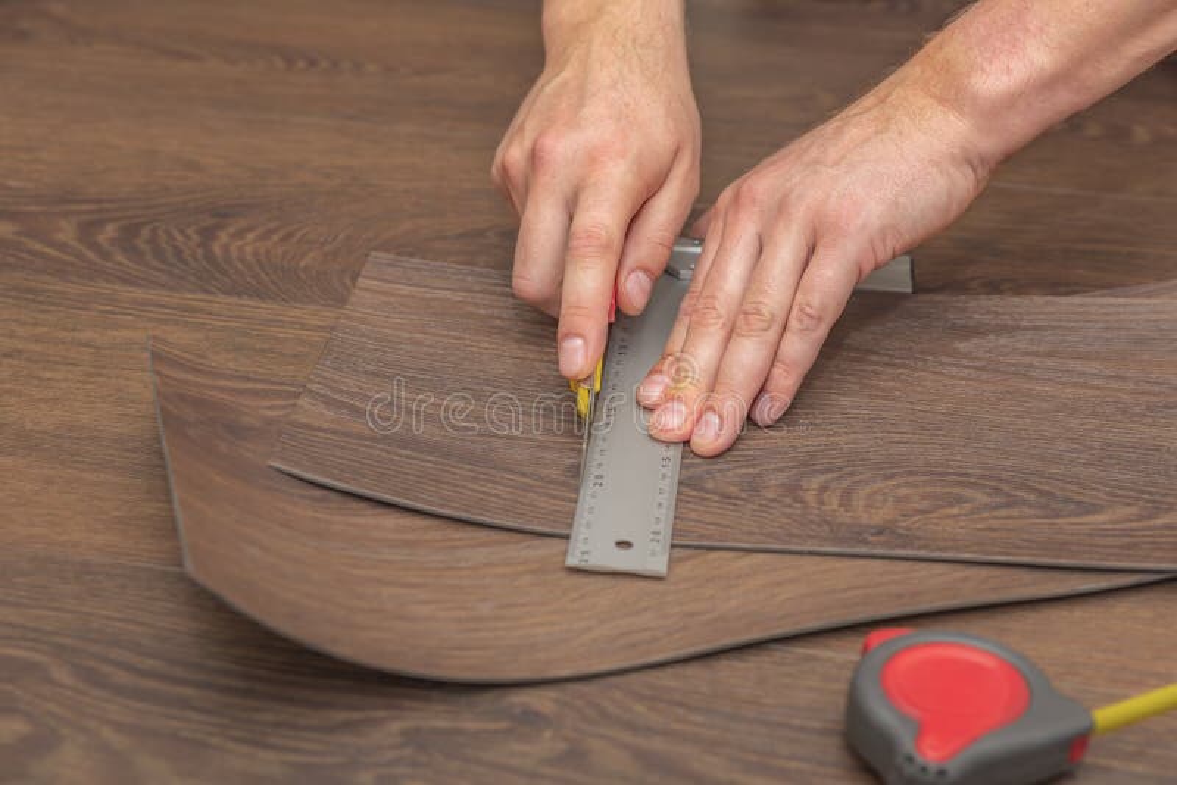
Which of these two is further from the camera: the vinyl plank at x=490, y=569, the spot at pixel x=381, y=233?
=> the spot at pixel x=381, y=233
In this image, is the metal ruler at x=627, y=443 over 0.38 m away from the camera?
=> yes
